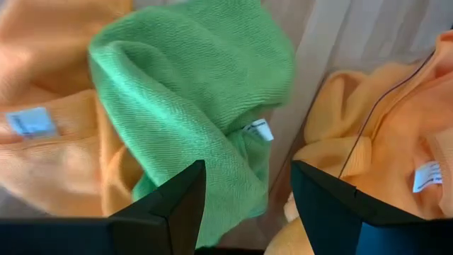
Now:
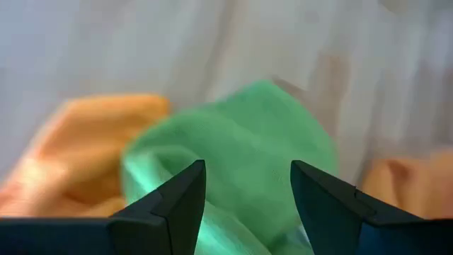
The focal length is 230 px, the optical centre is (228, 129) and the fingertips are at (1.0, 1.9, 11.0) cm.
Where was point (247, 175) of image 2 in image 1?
[210, 76]
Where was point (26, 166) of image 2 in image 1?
out of view
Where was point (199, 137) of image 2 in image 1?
[164, 36]
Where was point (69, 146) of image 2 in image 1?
[30, 34]
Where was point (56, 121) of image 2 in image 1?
[10, 4]
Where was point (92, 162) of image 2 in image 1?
[58, 52]
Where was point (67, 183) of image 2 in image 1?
[34, 72]
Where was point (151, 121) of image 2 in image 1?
[115, 13]
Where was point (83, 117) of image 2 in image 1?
[41, 1]
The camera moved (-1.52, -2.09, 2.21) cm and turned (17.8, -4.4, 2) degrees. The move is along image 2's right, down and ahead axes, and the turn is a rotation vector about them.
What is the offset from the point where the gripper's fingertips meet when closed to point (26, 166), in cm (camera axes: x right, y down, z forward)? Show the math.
Same point in image 1: out of view, so can't triangulate
Depth: about 14.9 cm
Right of the camera: about -13.3 cm
Down from the camera: about 2.4 cm
Offset = (right, down, depth) - fingertips = (-13.3, 2.4, 14.9) - (1.0, 1.9, 11.0) = (-14.3, 0.5, 3.9) cm
Between the fingers? no
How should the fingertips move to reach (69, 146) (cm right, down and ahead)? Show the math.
Same point in image 1: (30, 34)
Lens distortion: small
Without the rotation = (30, 34) rotated by (-17.8, 4.4, -2) degrees = (69, 119)
Disparity in y = 119 - 146 = -27 px
Pixels from centre = 119 - 129 = -10 px
Depth = (focal length * move down - pixels from centre * move ahead) / disparity = (230 * (-2.09) - (-10) * 2.21) / (-27) = (-480.7 - (-22.1)) / (-27) = -458.6 / (-27) = 17.0 cm
Right of the camera: about -11.9 cm
Down from the camera: about 1.3 cm
Offset = (right, down, depth) - fingertips = (-11.9, 1.3, 17.0) - (1.0, 1.9, 11.0) = (-12.9, -0.6, 6.0) cm
Between the fingers? no
